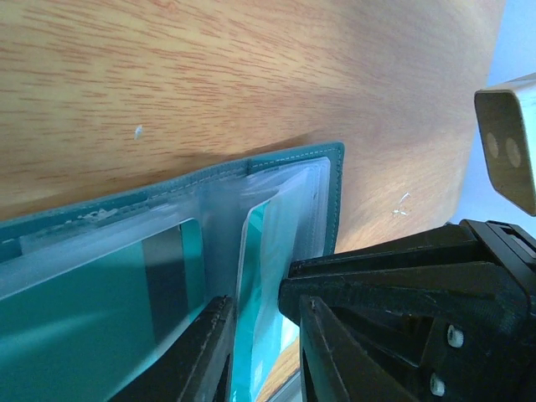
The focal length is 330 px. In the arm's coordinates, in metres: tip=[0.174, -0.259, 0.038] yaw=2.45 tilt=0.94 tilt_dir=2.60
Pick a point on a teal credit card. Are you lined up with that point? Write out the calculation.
Teal credit card: pixel (80, 332)
Spot straight below the gripper: (228, 294)
Gap right in the picture ≈ -0.040 m
Gap up in the picture ≈ 0.007 m (measured parallel to the ground, though from here the point appears below the landing spot)
Picture right, in the arm's axes = (cos(yaw), sin(yaw)) = (cos(2.45), sin(2.45)) = (-0.770, 0.638)
Picture up, in the arm's axes = (-sin(yaw), cos(yaw)) = (-0.638, -0.770)
Move = gap right · picture right + gap up · picture up = -0.040 · (-0.770, 0.638) + 0.007 · (-0.638, -0.770) = (0.026, -0.031) m
New position = tip + move = (0.174, -0.259) + (0.026, -0.031) = (0.200, -0.290) m
Distance to move = √(0.026² + (-0.031)²) = 0.040 m
Lined up (within 0.02 m)? 0.040 ≥ 0.02, so no
